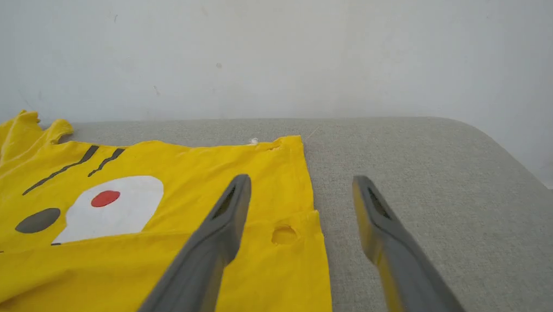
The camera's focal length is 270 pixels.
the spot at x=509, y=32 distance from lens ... 41.5 centimetres
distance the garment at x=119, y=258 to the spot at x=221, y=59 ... 36.7 centimetres
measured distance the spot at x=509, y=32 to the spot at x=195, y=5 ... 53.6 centimetres
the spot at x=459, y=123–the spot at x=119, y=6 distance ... 58.1 centimetres
